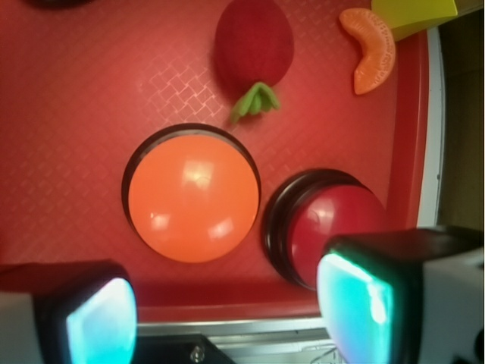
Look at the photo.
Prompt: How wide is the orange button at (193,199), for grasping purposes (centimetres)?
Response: 7.1 cm

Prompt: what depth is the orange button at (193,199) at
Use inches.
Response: 5.3 in

